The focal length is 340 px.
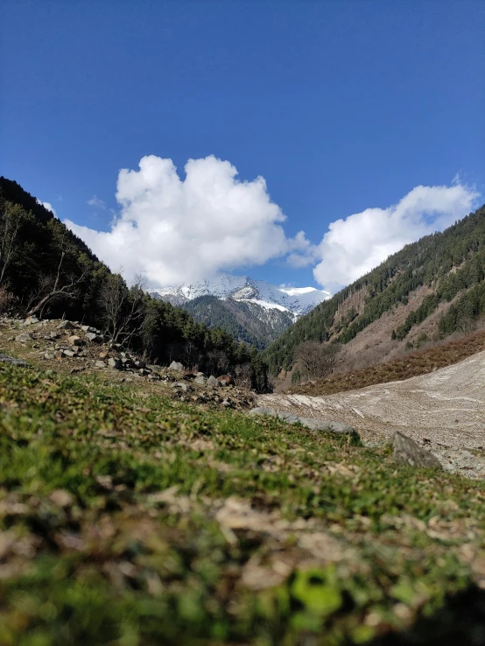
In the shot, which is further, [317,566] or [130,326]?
[130,326]

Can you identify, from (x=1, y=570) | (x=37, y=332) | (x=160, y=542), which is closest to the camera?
(x=1, y=570)

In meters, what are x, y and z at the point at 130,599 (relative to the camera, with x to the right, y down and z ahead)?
(-0.73, 1.79, 2.18)

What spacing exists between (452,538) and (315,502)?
1746mm

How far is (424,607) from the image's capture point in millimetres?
2629

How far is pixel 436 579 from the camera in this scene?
118 inches

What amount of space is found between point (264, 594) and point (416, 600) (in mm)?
1280

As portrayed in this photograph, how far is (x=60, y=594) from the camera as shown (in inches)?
83.0

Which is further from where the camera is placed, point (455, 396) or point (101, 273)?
point (101, 273)

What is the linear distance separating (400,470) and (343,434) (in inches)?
232

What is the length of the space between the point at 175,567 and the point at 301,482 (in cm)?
286

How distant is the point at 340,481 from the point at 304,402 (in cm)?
2199

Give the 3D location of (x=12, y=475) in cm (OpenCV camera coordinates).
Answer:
(-231, 154, 339)

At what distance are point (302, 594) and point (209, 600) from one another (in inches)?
26.4

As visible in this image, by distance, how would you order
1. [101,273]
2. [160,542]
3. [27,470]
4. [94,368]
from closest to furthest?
[160,542] → [27,470] → [94,368] → [101,273]

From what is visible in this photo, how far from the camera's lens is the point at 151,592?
234cm

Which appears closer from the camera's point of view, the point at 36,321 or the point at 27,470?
the point at 27,470

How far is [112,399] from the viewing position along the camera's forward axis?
33.1 feet

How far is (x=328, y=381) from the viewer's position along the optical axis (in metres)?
40.6

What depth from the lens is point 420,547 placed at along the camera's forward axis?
12.0 feet

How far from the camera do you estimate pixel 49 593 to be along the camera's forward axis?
2.14m

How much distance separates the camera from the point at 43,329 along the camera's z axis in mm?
23484

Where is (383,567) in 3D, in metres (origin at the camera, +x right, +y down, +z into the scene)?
(1.26, 2.20, 3.03)
